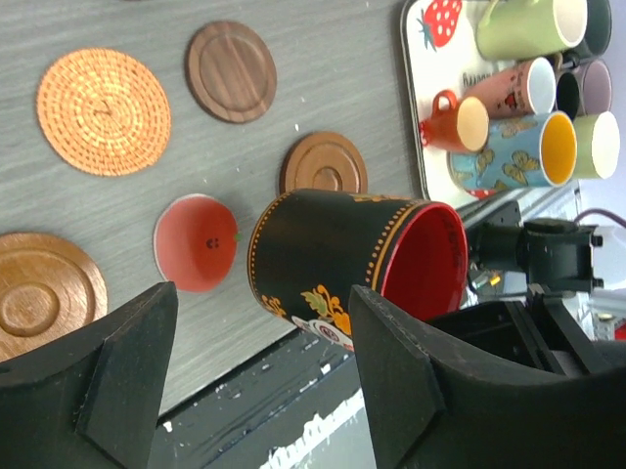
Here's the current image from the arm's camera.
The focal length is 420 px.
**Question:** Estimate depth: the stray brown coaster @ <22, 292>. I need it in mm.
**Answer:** approx. 300 millimeters

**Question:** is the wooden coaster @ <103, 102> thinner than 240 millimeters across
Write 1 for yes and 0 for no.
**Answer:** 1

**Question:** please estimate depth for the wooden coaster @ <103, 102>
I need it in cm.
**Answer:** approx. 32.3 centimeters

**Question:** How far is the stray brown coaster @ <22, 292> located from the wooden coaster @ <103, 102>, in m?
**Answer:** approx. 0.153 meters

